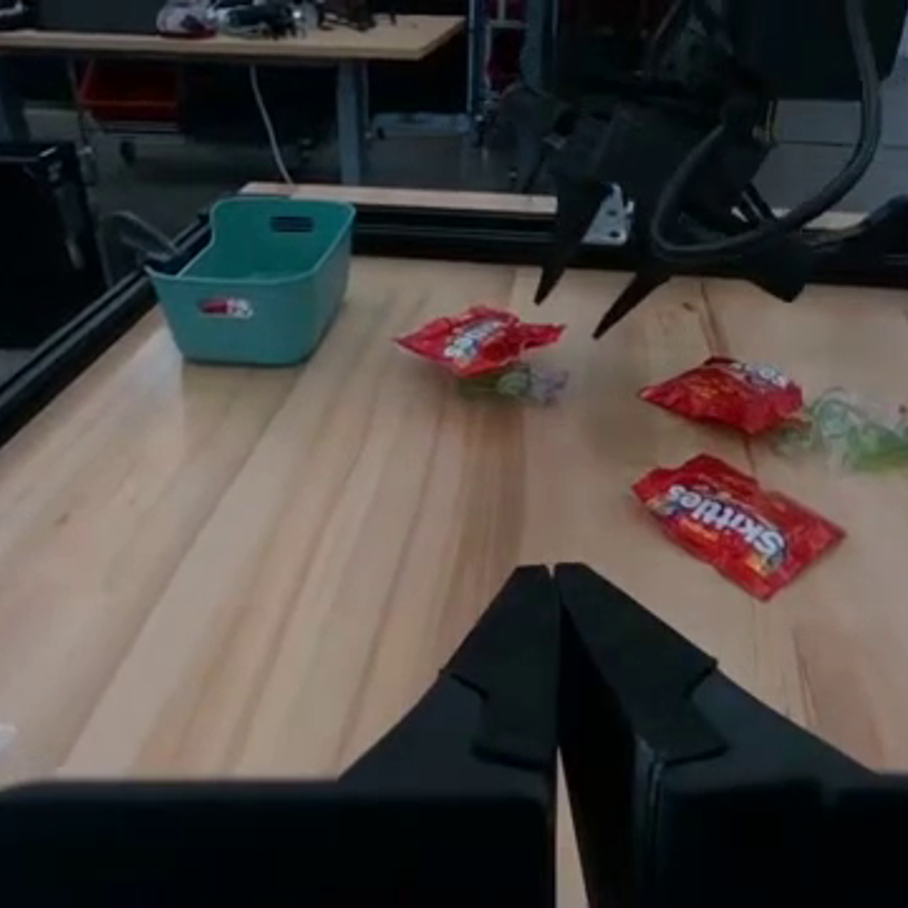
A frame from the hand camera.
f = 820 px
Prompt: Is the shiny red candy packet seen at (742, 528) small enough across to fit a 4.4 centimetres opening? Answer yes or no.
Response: No.

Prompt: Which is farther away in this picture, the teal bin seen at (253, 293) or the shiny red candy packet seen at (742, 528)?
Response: The teal bin.

